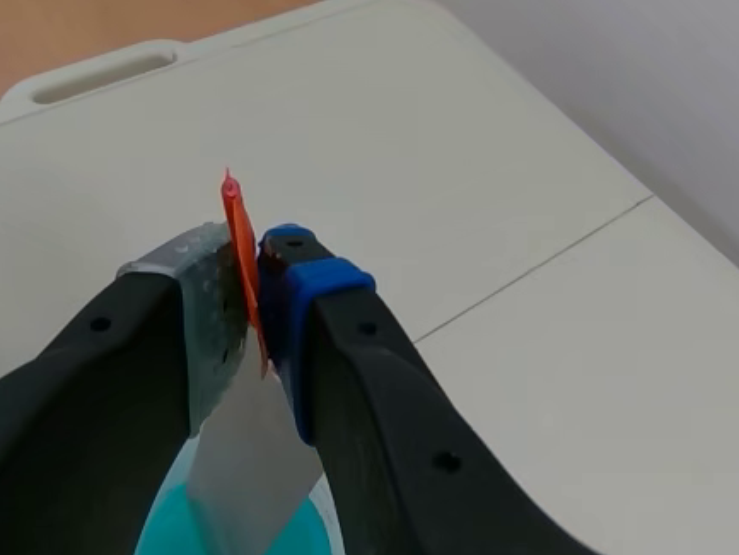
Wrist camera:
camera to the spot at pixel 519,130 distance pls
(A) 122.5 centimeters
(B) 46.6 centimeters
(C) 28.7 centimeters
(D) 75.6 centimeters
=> B
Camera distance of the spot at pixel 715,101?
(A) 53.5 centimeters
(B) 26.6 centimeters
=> A
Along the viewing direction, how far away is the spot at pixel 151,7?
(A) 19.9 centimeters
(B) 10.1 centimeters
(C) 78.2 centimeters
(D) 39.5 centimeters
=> C
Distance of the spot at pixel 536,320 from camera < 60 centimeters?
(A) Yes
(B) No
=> A
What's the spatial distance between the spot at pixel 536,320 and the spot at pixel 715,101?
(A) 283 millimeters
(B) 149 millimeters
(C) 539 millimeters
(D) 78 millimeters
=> A
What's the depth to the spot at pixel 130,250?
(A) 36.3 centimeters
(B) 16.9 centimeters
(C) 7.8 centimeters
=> A
